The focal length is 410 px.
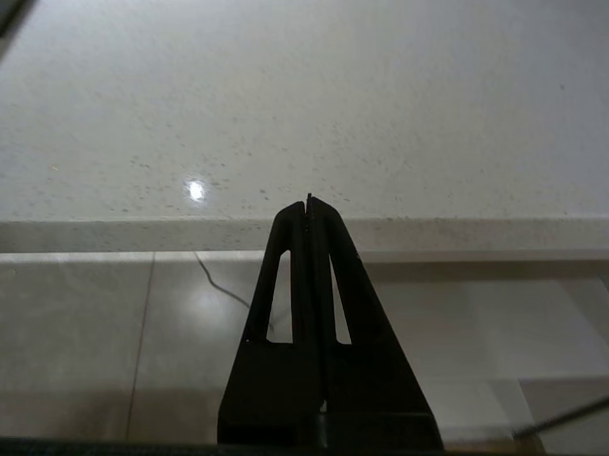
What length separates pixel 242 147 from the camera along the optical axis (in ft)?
0.987

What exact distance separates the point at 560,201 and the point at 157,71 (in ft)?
1.079

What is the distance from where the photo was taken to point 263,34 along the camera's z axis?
1.285 ft

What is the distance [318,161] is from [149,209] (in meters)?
0.123

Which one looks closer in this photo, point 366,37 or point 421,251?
point 421,251

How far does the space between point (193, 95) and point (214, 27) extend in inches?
4.17

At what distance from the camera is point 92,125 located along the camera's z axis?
29.9cm

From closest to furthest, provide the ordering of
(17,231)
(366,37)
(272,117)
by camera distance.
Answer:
(17,231)
(272,117)
(366,37)

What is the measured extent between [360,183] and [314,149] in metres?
0.045

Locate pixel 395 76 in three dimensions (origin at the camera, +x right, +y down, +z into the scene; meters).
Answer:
(0.080, -0.134, 0.370)

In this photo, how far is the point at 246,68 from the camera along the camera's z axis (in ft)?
1.176

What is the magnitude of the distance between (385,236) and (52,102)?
27.6cm

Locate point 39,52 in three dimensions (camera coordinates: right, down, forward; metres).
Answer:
(-0.234, -0.156, 0.345)

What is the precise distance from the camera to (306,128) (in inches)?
12.57

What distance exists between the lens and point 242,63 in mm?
362

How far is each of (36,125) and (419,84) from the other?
1.028ft

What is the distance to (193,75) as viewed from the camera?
13.57 inches

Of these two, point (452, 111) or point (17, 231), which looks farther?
point (452, 111)

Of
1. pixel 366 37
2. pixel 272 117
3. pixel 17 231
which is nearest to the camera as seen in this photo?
pixel 17 231

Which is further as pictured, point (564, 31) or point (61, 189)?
point (564, 31)

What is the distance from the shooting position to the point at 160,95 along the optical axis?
1.071ft

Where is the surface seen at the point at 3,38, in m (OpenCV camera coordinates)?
(-0.276, -0.174, 0.354)

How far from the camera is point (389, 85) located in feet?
1.187
